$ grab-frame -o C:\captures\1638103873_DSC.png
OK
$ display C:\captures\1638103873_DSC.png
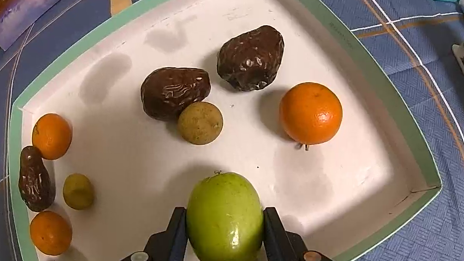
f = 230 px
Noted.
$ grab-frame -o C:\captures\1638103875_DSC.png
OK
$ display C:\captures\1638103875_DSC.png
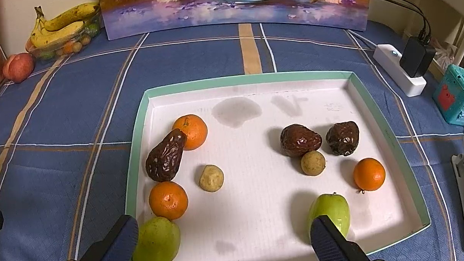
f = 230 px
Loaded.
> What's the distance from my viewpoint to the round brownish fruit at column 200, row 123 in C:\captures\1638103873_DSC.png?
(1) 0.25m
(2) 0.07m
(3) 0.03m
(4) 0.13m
4
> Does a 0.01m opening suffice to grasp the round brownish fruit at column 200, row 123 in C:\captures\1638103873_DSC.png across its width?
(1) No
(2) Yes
1
